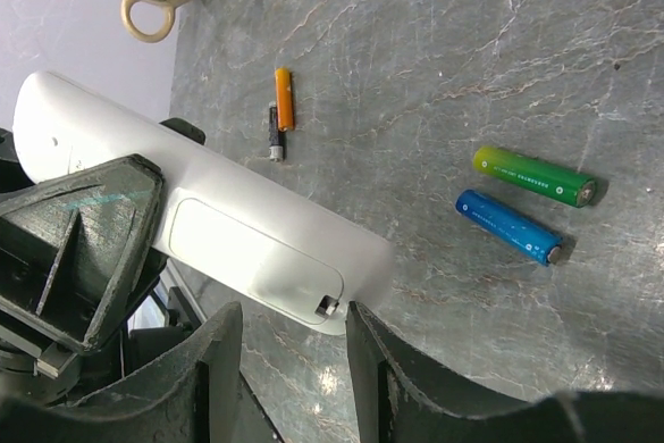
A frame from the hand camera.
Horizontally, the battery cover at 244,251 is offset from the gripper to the left.
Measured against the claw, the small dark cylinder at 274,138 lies left.
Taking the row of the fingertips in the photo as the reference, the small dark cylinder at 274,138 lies above it.
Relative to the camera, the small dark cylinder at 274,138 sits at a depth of 12 in.
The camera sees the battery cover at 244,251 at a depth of 6 in.
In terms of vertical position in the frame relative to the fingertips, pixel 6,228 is further up.
